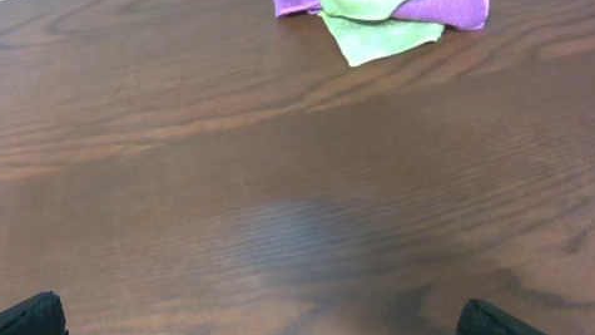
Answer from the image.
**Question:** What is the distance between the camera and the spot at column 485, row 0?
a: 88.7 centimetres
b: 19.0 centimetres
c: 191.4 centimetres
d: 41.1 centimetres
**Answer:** d

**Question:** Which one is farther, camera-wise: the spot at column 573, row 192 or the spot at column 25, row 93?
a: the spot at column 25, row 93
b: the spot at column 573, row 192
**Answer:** a

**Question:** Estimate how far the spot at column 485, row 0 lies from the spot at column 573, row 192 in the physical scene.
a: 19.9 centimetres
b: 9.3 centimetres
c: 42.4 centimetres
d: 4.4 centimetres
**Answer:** a

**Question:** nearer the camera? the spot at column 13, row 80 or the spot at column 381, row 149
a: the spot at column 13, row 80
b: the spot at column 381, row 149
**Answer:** b

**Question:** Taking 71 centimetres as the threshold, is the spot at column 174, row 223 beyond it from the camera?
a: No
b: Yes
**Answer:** a

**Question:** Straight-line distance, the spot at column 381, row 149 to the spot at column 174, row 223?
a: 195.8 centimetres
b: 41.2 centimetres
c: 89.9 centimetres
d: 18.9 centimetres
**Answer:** d

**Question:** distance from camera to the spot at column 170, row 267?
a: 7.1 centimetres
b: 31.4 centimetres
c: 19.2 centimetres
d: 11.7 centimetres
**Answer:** b

